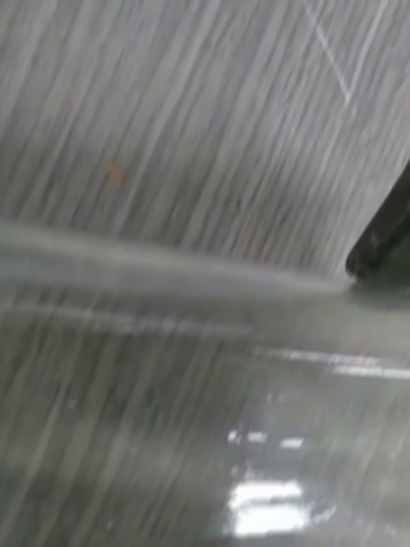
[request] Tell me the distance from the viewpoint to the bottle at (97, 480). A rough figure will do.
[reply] 13 cm.
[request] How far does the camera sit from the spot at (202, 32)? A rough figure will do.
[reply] I'd estimate 15 cm.
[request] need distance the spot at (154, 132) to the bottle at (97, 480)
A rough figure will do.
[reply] Roughly 6 cm in a straight line.
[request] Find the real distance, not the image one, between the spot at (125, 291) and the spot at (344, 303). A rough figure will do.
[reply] I'd say 5 cm.
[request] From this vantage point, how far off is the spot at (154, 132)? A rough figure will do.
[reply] Roughly 15 cm from the viewpoint.
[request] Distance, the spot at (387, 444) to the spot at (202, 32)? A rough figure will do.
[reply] The distance is about 9 cm.
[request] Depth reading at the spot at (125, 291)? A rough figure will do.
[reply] Its depth is about 14 cm.
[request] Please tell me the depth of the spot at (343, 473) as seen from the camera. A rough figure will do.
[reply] It's about 15 cm away.
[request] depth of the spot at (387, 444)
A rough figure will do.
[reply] Roughly 16 cm.
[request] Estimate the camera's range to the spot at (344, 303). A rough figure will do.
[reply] It's 16 cm away.
